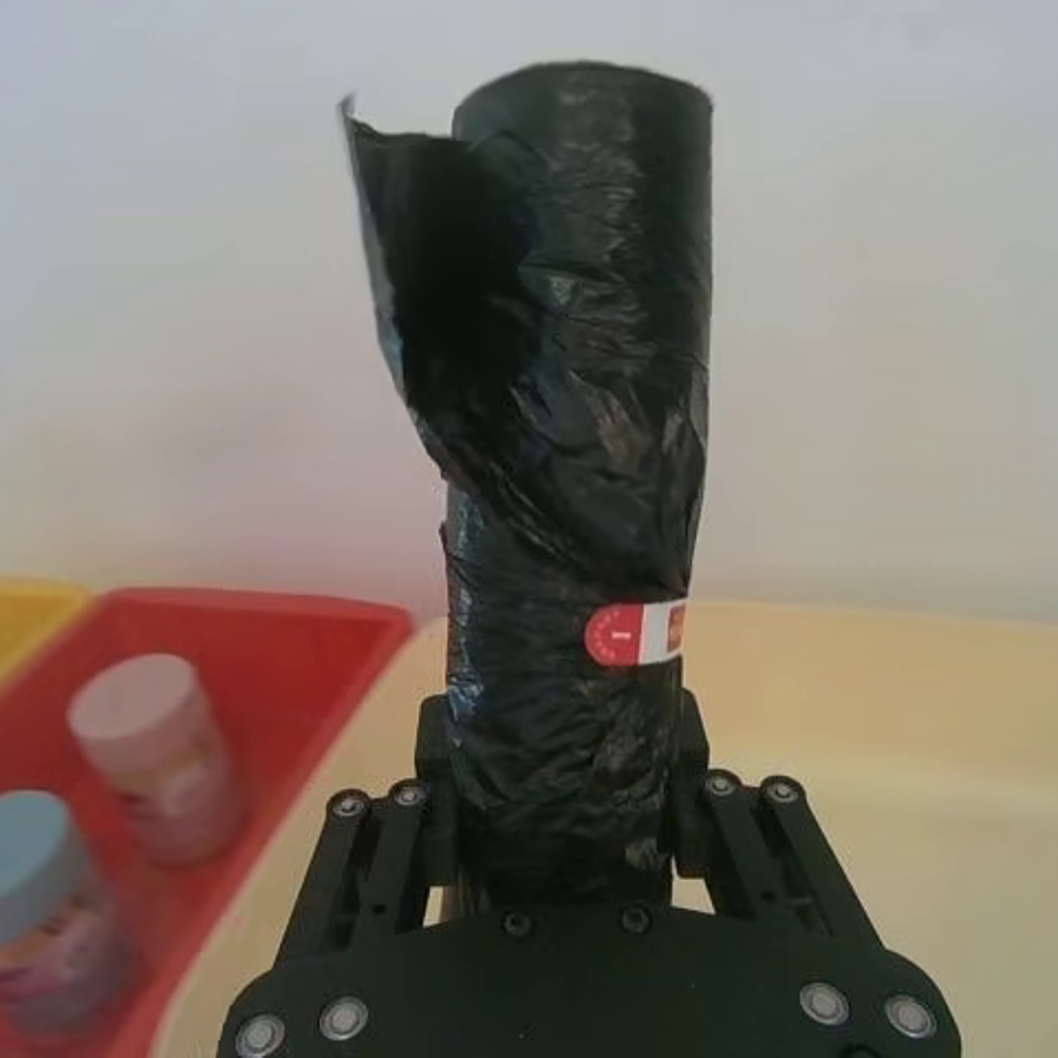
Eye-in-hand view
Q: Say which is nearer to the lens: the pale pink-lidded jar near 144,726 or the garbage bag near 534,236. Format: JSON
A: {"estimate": "garbage bag"}
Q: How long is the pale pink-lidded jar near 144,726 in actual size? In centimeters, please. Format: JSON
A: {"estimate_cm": 9.1}
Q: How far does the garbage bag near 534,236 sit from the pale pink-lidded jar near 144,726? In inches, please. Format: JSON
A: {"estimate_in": 12.0}
